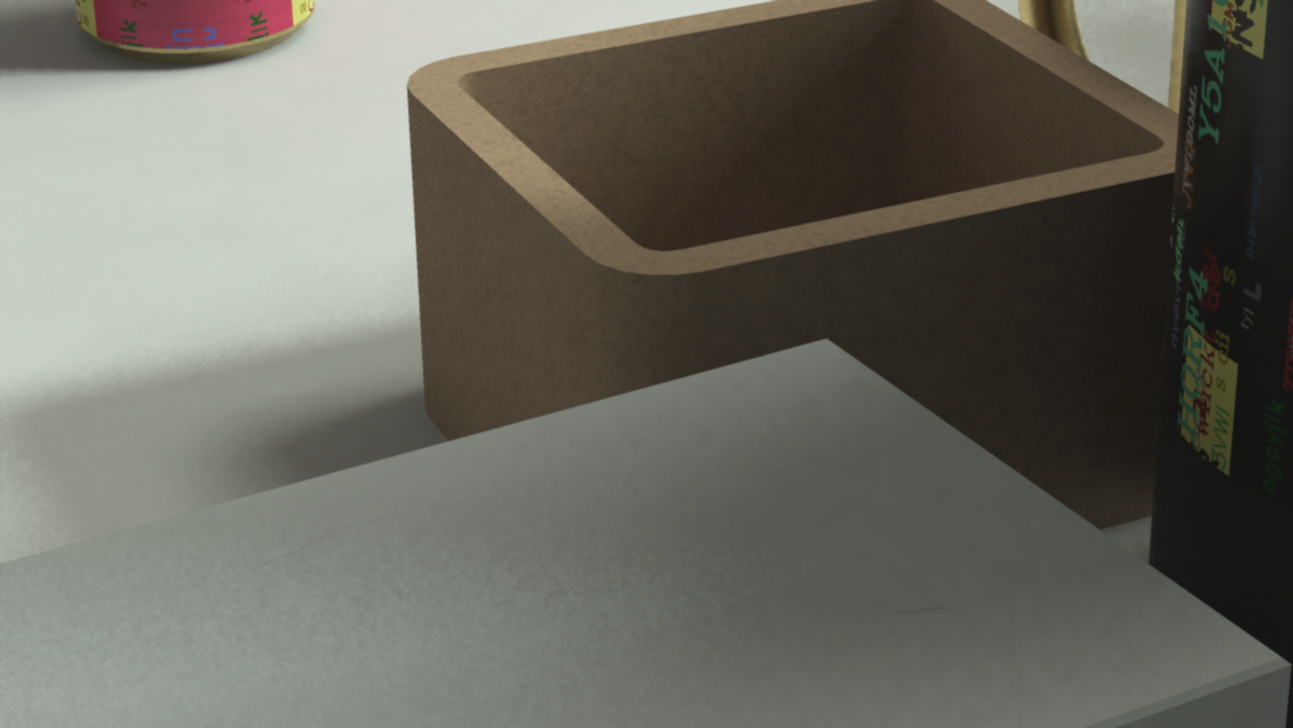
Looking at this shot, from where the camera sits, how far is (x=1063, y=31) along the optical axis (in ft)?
1.743

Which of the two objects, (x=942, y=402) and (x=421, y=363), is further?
(x=421, y=363)

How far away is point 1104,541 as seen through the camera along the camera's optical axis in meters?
0.349

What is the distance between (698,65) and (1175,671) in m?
0.195

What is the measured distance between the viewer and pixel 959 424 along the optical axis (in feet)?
1.432

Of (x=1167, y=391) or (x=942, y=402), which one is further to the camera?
(x=942, y=402)

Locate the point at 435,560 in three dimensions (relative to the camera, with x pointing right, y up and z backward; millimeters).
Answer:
(-25, -23, -348)

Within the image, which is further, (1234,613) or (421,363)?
(421,363)

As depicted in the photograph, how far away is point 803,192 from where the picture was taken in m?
0.512

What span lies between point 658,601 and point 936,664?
0.034 meters

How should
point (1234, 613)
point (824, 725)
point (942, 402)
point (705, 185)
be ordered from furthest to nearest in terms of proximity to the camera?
point (705, 185) > point (942, 402) > point (1234, 613) > point (824, 725)

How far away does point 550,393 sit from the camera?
0.436m

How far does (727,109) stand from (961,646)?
0.187 meters

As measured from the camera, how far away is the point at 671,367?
1.351 feet

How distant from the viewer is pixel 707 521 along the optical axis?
355mm

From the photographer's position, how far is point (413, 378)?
1.664 feet

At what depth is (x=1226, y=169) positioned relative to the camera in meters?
0.375

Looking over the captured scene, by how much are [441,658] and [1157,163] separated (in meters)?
0.159

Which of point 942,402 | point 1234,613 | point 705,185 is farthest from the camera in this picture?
point 705,185

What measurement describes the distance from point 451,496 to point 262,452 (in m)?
0.129

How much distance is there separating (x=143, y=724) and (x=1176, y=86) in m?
0.243

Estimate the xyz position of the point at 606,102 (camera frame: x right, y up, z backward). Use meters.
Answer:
(-0.007, 0.043, -0.488)

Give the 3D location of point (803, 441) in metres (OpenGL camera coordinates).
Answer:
(0.020, -0.010, -0.373)
